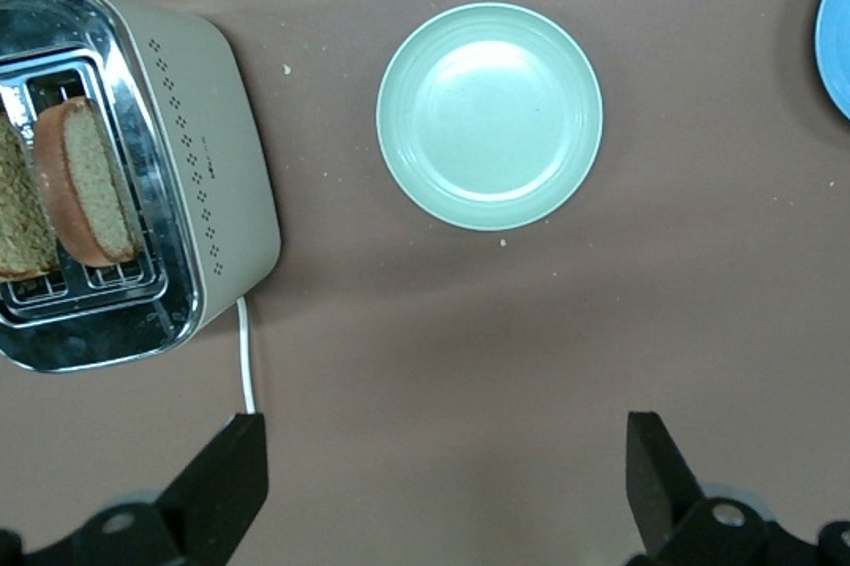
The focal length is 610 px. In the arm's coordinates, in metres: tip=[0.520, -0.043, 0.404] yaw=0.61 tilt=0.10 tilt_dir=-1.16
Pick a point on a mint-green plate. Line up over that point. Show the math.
Mint-green plate: at (490, 98)
Where the gripper would land: (484, 177)
Offset right in the picture ~ 0.007 m
Offset up in the picture ~ 0.071 m
Picture right, in the arm's axes = (cos(yaw), sin(yaw)) = (cos(0.61), sin(0.61)) = (0.820, 0.573)
Picture up, in the arm's axes = (-sin(yaw), cos(yaw)) = (-0.573, 0.820)
Move = offset right * picture right + offset up * picture up = 0.007 * (0.820, 0.573) + 0.071 * (-0.573, 0.820) = (-0.035, 0.062) m
New position = tip + move = (0.520, -0.043) + (-0.035, 0.062) = (0.485, 0.019) m
Distance to move = sqrt((-0.035)**2 + 0.062**2) = 0.071 m
Lined up to begin with (within 0.02 m)? 0.071 >= 0.02, so no
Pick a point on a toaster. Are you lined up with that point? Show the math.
Toaster: at (157, 68)
Where the gripper would land: (484, 177)
Offset right in the picture ~ -0.212 m
Offset up in the picture ~ 0.102 m
Picture right, in the arm's axes = (cos(yaw), sin(yaw)) = (cos(0.61), sin(0.61)) = (0.820, 0.573)
Picture up, in the arm's axes = (-sin(yaw), cos(yaw)) = (-0.573, 0.820)
Move = offset right * picture right + offset up * picture up = -0.212 * (0.820, 0.573) + 0.102 * (-0.573, 0.820) = (-0.232, -0.038) m
New position = tip + move = (0.520, -0.043) + (-0.232, -0.038) = (0.288, -0.081) m
Distance to move = sqrt((-0.232)**2 + (-0.038)**2) = 0.235 m
Lined up (within 0.02 m)? 0.235 >= 0.02, so no
